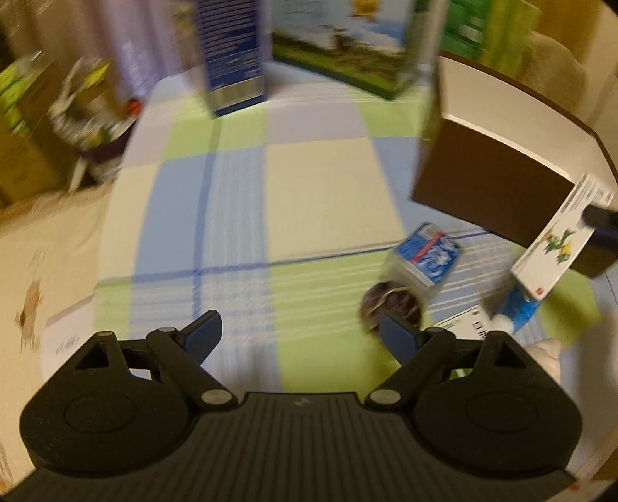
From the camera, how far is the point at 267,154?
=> Looks like 0.356 m.
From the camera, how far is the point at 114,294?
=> Looks like 0.255 m.
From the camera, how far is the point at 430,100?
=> Looks like 0.332 m.
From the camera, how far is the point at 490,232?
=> Looks like 0.302 m.
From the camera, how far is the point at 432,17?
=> Looks like 0.380 m.
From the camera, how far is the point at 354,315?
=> Looks like 0.253 m.
